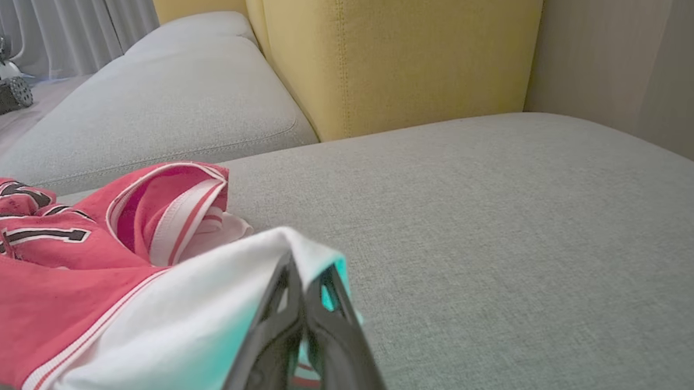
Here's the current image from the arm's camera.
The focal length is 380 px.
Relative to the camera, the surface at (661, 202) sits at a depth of 0.292 m.
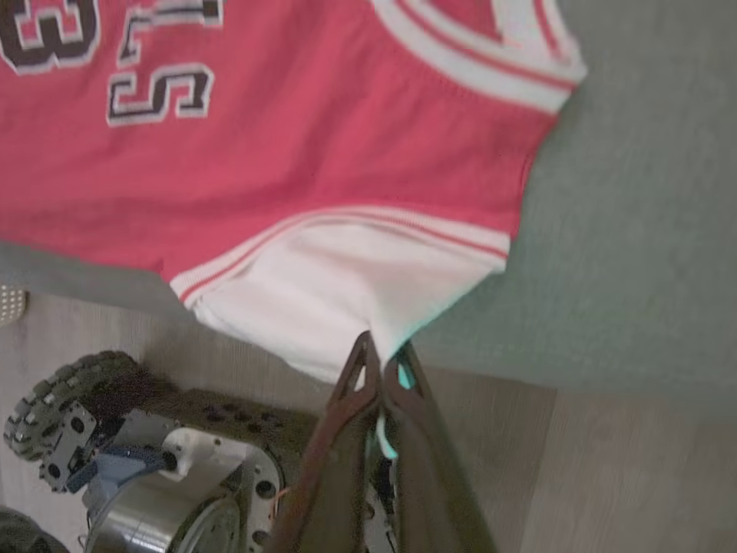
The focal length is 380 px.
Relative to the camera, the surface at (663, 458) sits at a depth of 0.488 m.
